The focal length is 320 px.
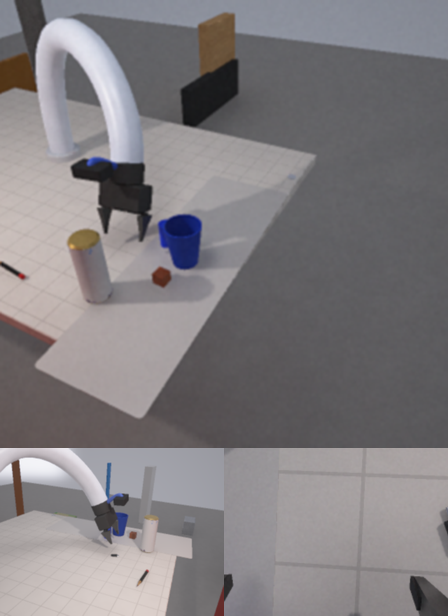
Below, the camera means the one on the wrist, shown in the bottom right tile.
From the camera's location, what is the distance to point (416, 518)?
0.577 ft

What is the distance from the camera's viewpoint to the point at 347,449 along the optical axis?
0.18 metres

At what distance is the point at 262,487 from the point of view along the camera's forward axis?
185 mm

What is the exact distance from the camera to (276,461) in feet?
0.60

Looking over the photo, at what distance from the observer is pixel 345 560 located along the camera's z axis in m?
0.18

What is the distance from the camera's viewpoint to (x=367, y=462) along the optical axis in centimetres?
17.9
